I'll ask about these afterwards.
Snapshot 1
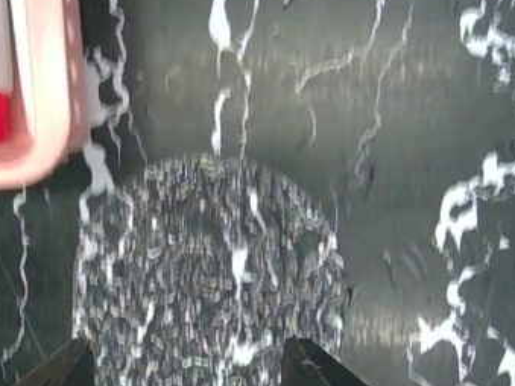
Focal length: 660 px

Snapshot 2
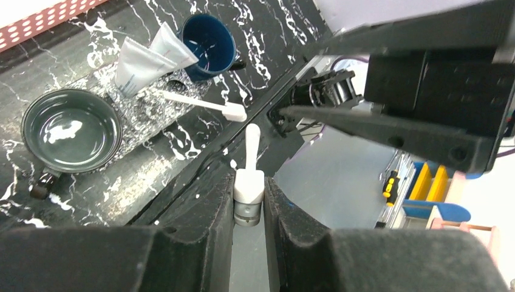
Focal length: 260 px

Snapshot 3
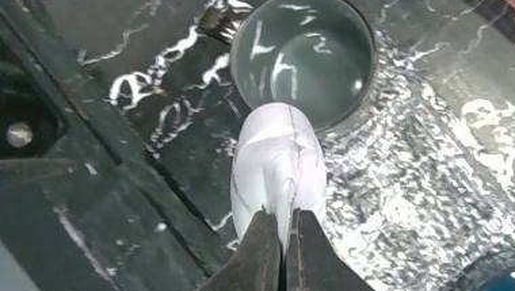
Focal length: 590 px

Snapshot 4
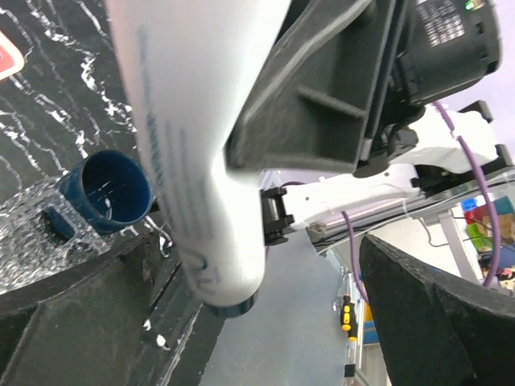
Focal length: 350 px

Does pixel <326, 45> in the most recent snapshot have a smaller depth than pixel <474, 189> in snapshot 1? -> yes
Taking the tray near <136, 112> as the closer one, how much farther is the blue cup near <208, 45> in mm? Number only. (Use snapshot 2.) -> 124
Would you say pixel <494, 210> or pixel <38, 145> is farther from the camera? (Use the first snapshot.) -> pixel <494, 210>
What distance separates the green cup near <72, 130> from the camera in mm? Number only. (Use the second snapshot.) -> 346
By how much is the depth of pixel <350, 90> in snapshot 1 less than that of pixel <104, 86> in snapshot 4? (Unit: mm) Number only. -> 260
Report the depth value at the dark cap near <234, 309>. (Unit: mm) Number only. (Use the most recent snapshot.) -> 130
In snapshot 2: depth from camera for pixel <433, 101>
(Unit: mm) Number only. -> 168
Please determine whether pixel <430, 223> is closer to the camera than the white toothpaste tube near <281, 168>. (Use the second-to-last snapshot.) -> no
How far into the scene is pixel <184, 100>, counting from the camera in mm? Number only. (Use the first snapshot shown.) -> 276
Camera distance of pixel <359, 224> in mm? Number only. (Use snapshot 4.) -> 808
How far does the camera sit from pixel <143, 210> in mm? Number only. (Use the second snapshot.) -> 397
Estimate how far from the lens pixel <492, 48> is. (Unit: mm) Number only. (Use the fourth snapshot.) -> 189
